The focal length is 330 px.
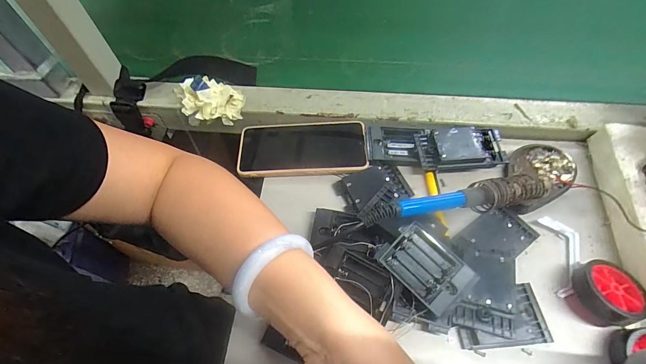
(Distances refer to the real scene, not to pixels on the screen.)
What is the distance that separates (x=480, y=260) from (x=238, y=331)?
0.245m

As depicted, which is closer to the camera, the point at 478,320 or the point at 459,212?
the point at 478,320

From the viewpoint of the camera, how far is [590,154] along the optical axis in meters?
0.413

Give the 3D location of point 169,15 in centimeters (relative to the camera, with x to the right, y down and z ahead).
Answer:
(-29.2, -31.7, 61.6)

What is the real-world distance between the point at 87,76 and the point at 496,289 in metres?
0.554

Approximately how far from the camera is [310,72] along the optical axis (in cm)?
49.1

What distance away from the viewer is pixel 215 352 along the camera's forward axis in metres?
0.382

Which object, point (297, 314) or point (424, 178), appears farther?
point (424, 178)

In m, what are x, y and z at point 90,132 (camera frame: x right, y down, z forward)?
(-0.171, -0.036, 0.237)

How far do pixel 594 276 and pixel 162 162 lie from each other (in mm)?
420

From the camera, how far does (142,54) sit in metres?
0.520

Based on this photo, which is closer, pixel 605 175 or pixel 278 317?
pixel 278 317

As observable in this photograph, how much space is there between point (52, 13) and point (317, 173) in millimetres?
346

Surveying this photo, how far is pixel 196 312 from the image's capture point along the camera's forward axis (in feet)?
1.363

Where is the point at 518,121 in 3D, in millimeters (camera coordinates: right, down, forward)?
(250, -77, 426)

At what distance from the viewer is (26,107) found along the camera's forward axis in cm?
21.6

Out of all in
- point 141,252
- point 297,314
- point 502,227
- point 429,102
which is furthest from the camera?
point 141,252

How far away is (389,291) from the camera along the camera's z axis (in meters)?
0.315

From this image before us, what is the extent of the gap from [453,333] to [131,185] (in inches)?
12.53

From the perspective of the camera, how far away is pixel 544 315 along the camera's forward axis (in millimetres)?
324

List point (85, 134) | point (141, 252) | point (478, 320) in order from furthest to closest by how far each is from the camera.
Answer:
point (141, 252) > point (478, 320) > point (85, 134)

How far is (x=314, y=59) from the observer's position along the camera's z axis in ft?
1.663

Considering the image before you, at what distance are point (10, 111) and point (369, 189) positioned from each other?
0.312m
